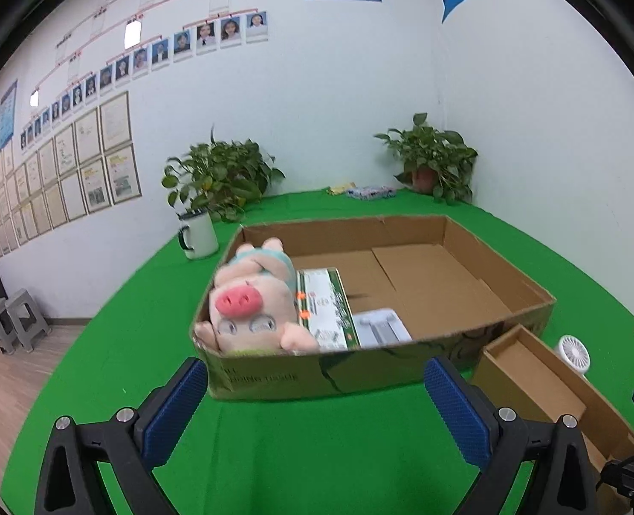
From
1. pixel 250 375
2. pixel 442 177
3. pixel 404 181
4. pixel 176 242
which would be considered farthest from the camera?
pixel 404 181

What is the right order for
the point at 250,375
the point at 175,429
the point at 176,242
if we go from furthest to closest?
the point at 176,242, the point at 250,375, the point at 175,429

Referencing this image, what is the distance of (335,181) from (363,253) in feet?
2.54

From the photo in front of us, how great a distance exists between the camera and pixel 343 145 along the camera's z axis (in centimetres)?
116.3

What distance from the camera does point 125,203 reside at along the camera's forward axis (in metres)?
1.20

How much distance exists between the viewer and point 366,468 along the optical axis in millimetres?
175

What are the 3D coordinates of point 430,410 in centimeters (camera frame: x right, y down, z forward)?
(12.3, 16.0, 22.5)

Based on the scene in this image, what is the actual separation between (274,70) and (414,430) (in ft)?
4.39

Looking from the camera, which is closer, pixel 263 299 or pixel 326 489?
pixel 326 489

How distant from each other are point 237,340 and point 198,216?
451mm

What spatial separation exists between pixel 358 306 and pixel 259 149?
3.293ft

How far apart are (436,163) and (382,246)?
2.026ft

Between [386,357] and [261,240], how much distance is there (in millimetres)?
402

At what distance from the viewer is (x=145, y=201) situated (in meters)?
1.21

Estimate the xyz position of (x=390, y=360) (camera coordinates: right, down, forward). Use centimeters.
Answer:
(7.1, 9.9, 23.1)

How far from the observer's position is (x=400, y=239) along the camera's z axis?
22.53 inches

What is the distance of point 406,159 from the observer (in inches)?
39.59

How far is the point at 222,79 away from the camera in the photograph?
38.34 inches

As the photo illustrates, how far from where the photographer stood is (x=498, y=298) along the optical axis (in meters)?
0.37

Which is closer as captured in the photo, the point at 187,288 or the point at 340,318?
the point at 340,318

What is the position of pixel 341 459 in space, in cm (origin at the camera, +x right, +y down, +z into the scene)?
(2.4, 18.5, 18.7)

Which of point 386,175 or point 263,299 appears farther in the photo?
point 386,175

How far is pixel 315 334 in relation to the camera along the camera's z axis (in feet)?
0.91
